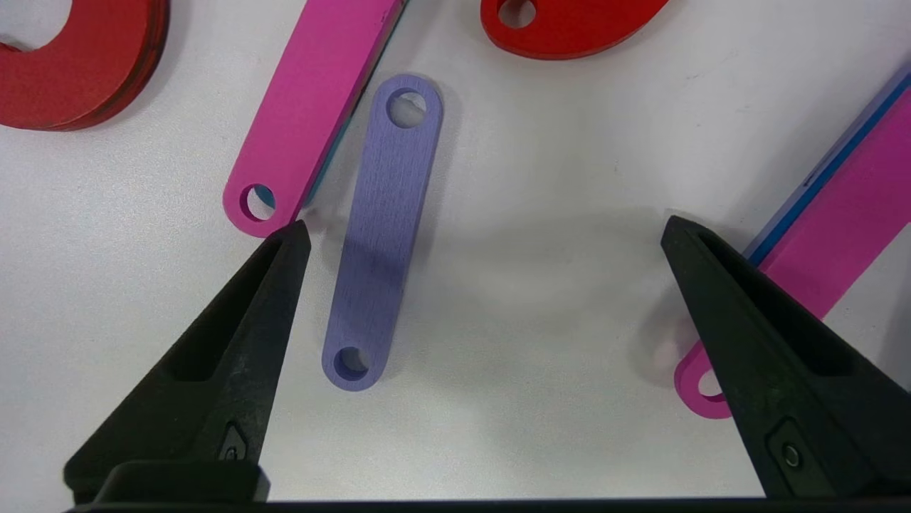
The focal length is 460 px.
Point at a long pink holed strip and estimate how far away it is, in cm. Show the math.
Pixel: (343, 29)
Edges: (268, 88), (342, 125)
Size in the image = sqrt((342 - 268)**2 + (125 - 88)**2) = 83 px
Physical size ~ 2.0 cm
Depth = focal length * physical size / size in the image = 460 * 2.0 / 83 = 11.1 cm
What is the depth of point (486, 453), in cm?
14.0
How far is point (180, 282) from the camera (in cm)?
13.6
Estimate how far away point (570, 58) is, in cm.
11.9
